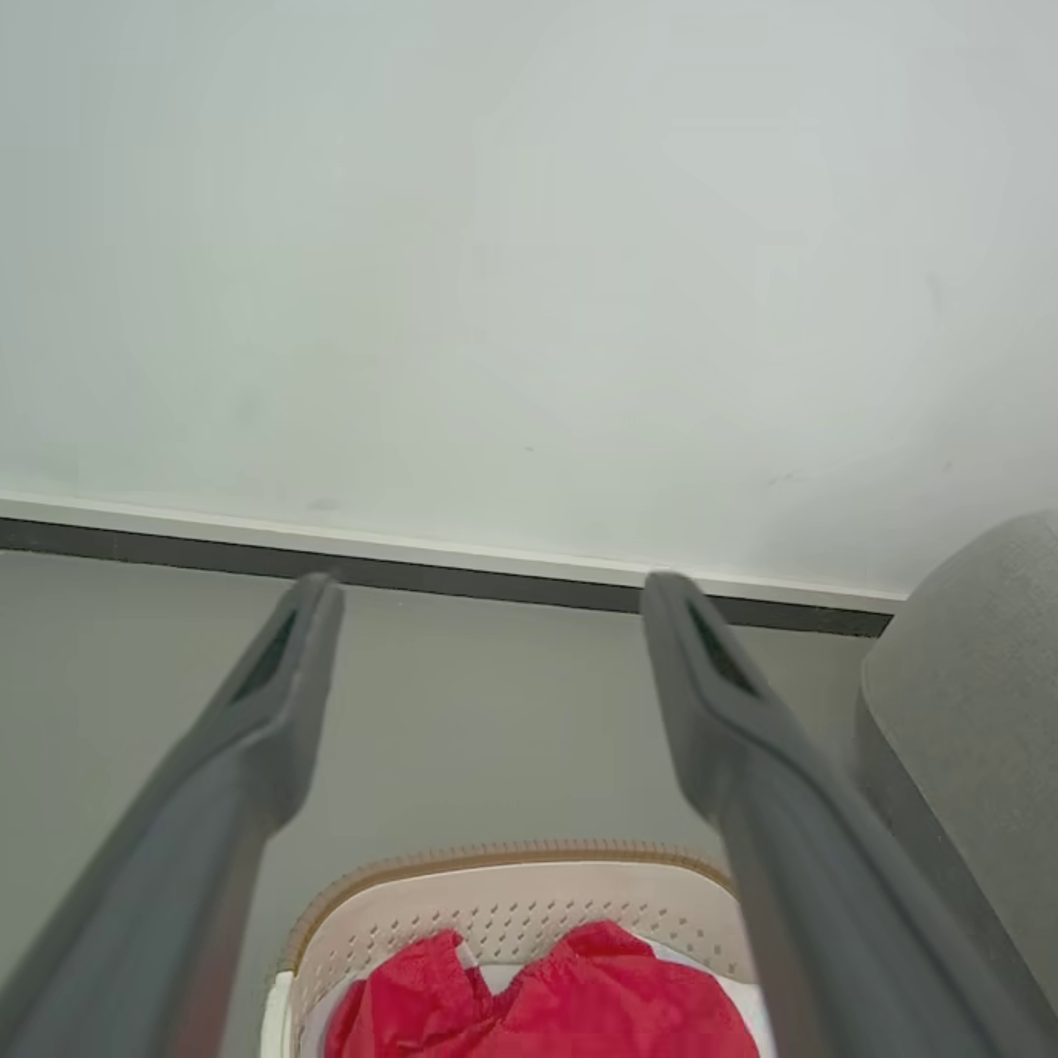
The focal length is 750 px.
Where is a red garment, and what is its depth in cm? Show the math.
Location: (606, 1001)
Edge pixels: (350, 989), (721, 989)
Span in pixels = 721 - 350 = 371 px
Actual span ≈ 20.9 cm
Distance = focal length * actual span / span in pixels = 750 * 20.9 / 371 = 42.3 cm
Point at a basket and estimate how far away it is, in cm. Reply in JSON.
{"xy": [504, 893], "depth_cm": 45.7}
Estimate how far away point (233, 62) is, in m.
0.55
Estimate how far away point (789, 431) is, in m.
0.78
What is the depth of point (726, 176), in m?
0.63
